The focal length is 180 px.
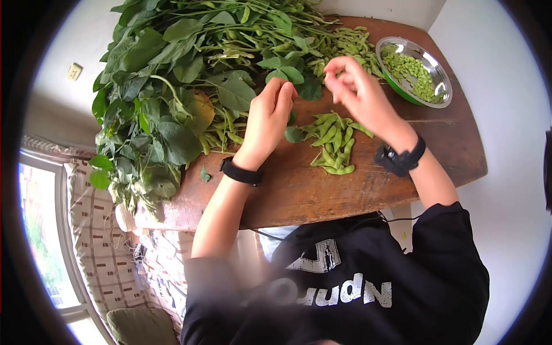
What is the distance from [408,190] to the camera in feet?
1.00

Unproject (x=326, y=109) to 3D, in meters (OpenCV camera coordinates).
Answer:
(0.081, -0.132, 0.354)

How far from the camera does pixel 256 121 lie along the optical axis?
240mm

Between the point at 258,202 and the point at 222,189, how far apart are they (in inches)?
3.53

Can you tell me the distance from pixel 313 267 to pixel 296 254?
16.3cm

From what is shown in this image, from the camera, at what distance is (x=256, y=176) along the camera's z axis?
33.6 cm

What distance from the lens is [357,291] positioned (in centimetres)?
17.0

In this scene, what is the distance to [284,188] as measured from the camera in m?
0.33

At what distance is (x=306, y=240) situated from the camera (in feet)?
1.39

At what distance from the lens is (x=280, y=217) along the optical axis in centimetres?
32.4

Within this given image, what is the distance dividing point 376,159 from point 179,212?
43.5 centimetres

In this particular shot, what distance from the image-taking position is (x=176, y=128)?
0.863 feet

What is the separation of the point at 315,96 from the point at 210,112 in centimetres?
21.8

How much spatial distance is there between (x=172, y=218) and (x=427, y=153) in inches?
21.19

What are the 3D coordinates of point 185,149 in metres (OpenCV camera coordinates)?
(-0.192, -0.042, 0.289)

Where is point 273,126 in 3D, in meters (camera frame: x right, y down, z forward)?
(-0.021, -0.062, 0.239)

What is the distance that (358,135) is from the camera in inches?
13.08
